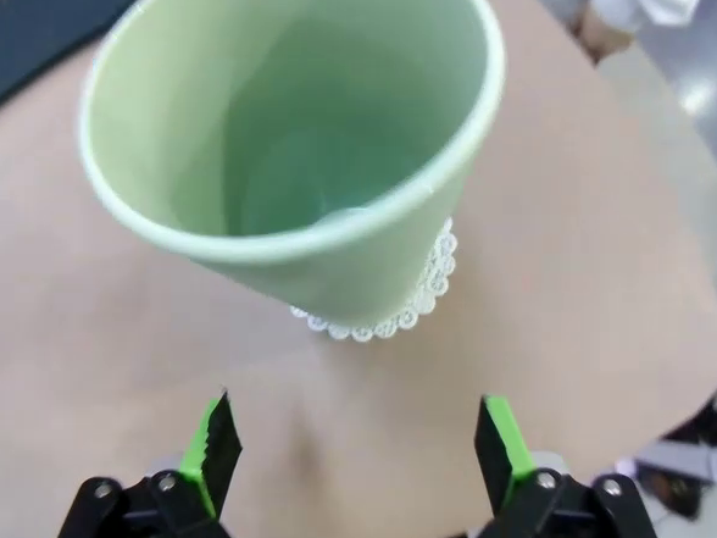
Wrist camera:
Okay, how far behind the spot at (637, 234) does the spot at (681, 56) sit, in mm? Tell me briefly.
1078 mm.
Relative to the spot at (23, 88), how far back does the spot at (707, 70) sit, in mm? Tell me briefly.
Around 953 mm, I think.
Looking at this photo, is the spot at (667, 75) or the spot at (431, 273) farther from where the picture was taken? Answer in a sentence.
The spot at (667, 75) lies farther out.
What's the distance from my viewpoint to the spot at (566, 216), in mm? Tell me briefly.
Roughly 219 mm.
